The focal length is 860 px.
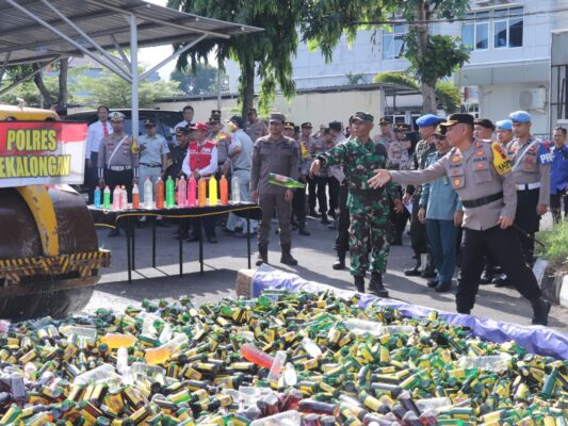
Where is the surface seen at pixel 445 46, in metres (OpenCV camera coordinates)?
(4.17, -4.30, 22.08)

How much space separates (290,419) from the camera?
4.01 meters

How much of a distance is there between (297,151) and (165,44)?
5.93 meters

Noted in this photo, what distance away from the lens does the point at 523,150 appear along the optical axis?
31.9 ft

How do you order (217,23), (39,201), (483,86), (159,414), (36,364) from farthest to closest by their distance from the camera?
(483,86)
(217,23)
(39,201)
(36,364)
(159,414)

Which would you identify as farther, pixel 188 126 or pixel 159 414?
pixel 188 126

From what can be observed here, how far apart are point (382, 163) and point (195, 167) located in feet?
15.9

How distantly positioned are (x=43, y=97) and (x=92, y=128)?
1375 cm

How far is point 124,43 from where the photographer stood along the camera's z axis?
16.6 metres

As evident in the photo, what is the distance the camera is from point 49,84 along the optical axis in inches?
1932

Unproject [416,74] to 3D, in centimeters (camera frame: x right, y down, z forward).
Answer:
(349, -367, 2266)

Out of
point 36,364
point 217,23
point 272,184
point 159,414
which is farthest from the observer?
point 217,23

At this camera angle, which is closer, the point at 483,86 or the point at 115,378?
the point at 115,378

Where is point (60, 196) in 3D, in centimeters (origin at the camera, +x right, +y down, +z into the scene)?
(-204, -15, 785)

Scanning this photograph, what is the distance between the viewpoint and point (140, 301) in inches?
348

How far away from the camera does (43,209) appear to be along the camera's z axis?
24.6ft

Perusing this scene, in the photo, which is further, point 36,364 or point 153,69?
point 153,69

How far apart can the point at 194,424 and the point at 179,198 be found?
6403mm

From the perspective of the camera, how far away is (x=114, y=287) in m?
9.68

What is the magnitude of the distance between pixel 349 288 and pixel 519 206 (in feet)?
7.09

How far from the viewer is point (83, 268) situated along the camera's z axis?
25.3ft

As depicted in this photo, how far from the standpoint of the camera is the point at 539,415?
13.5ft

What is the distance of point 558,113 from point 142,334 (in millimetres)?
21673
